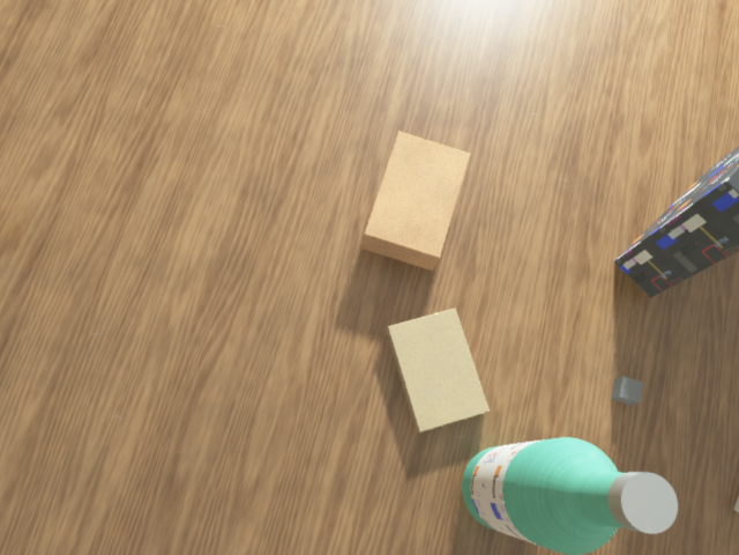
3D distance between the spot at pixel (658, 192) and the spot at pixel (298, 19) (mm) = 447
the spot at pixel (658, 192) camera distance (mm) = 728
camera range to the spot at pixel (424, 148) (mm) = 675
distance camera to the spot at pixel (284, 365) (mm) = 649
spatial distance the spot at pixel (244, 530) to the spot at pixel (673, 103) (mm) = 650
